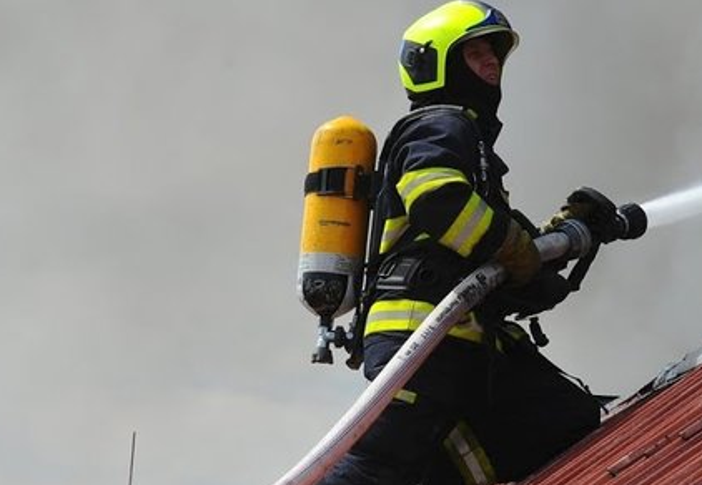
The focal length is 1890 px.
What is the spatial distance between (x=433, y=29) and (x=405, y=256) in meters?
0.80

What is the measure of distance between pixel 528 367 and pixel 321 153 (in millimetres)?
1025

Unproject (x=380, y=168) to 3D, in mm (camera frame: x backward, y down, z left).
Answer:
(-6347, -246, -96)

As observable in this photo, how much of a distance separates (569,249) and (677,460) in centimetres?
138

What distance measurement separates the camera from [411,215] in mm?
5921

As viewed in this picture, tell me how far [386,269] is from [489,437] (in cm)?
82

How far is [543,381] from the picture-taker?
21.8 feet

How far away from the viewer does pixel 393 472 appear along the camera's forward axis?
6037 mm

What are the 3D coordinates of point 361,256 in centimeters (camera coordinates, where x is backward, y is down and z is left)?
(-647, 5, -4)

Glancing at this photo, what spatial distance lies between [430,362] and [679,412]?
81 centimetres

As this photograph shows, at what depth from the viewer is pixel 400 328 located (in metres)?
6.09

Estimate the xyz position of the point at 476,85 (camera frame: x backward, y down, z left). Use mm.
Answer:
(-6404, -524, -418)

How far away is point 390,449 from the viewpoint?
6.03 metres

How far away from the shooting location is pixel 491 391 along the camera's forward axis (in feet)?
20.9

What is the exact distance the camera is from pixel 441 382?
19.9 feet

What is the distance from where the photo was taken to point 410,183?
596cm

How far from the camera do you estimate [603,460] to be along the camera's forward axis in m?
6.03

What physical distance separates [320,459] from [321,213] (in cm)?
113
